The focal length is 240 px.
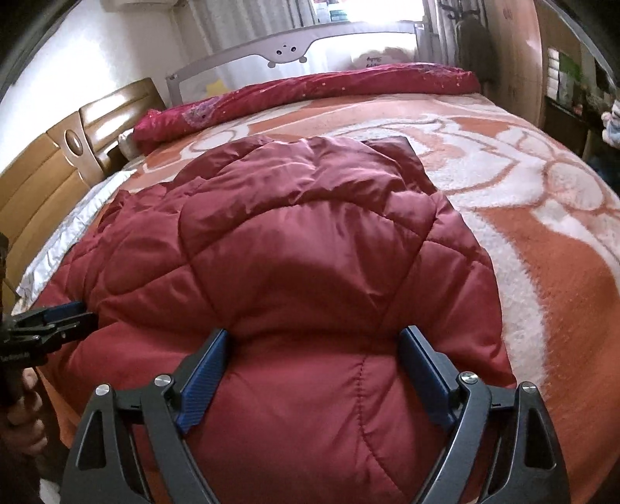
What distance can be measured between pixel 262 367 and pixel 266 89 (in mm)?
1137

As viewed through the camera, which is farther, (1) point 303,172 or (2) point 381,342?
(1) point 303,172

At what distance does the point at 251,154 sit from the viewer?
0.199 metres

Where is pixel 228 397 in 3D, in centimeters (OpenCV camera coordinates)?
(-3.9, 5.9, 9.1)

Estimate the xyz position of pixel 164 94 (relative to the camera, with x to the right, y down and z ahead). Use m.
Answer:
(-1.185, -1.351, 1.234)

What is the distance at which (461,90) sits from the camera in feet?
2.257

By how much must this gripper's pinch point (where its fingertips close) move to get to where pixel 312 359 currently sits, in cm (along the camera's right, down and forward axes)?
(-0.2, 0.8, -2.1)

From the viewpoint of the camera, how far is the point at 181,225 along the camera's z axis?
5.46 inches

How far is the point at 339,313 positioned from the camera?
0.373 feet

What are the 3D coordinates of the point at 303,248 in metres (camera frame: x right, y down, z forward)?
(-0.005, -0.009, 0.116)

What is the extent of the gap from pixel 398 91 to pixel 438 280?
102.7cm

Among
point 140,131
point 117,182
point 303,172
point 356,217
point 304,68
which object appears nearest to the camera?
point 356,217

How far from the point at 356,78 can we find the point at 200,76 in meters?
1.233

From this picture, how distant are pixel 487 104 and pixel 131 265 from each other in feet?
3.644

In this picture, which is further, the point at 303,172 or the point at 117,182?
the point at 117,182

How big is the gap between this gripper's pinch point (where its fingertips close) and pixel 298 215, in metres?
0.065

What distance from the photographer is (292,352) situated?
111 mm

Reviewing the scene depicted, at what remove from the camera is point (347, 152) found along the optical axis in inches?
7.08

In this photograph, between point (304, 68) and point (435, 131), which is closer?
point (435, 131)

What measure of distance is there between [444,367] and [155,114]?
1621 millimetres

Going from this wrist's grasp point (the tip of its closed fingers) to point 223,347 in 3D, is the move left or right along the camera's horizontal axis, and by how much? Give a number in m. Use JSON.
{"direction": "left", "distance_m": 0.045}

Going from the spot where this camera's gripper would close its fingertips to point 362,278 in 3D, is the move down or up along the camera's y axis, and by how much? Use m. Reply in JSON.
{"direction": "up", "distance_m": 0.030}

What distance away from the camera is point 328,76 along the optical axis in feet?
2.622

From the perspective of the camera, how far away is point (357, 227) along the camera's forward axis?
12.7cm

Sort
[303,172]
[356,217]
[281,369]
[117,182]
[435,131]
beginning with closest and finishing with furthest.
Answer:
1. [281,369]
2. [356,217]
3. [303,172]
4. [435,131]
5. [117,182]

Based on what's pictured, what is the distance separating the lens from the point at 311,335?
4.55 inches

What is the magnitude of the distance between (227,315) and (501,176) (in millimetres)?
411
